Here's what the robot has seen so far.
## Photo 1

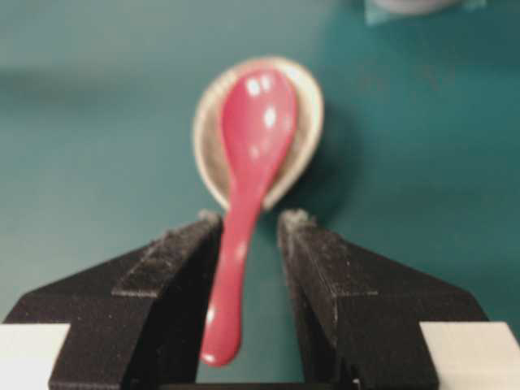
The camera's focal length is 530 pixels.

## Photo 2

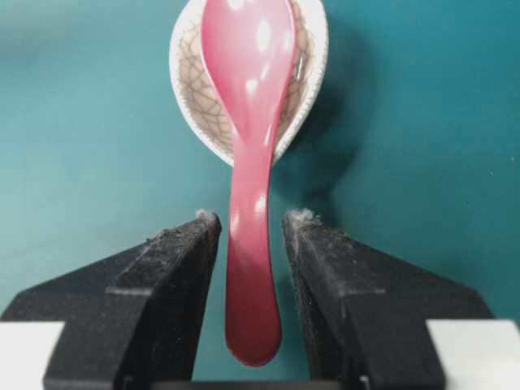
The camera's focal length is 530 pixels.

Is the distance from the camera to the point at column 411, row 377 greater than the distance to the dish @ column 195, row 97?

No

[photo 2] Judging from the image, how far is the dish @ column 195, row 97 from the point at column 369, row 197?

~7.9 centimeters

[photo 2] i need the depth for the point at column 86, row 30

~26.9 centimeters

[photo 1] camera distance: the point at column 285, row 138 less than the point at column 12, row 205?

Yes

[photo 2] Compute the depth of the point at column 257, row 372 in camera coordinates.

~18.3 centimeters

